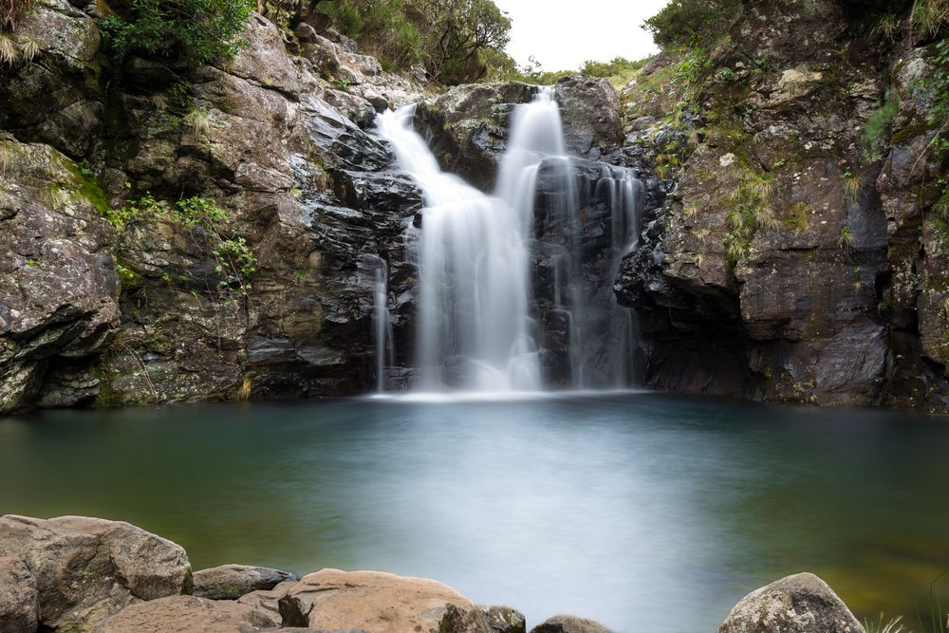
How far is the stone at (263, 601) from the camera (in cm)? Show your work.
Edge pixels: (237, 601), (296, 582)
Actual size ~ 30.9 cm
Size in pixels = sqrt((296 - 237)**2 + (601 - 582)**2) = 62 px
Focal length ~ 600 px
Depth = focal length * actual size / size in pixels = 600 * 30.9 / 62 = 299.0 cm
